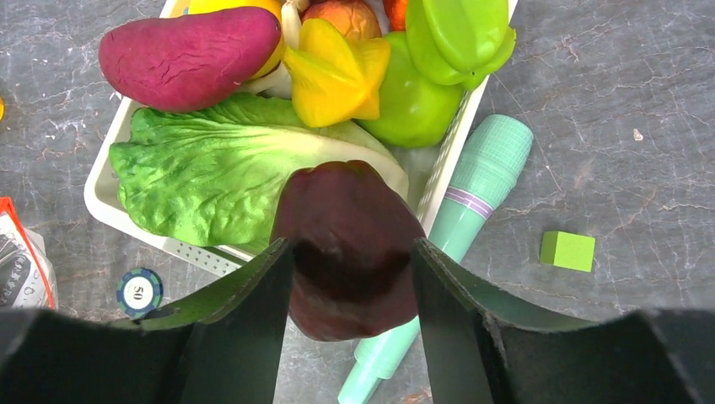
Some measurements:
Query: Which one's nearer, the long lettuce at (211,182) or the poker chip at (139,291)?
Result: The long lettuce.
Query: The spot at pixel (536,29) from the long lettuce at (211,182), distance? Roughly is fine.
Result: Approximately 0.28 m.
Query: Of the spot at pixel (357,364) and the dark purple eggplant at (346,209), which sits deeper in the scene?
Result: The spot at pixel (357,364).
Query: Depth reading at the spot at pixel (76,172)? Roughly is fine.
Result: Approximately 0.32 m.
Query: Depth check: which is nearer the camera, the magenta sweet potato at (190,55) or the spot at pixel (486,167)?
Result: The magenta sweet potato at (190,55).
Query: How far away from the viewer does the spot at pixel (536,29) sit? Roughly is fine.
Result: Approximately 0.29 m.
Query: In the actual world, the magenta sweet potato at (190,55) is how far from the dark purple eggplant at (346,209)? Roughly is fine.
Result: Approximately 0.11 m.
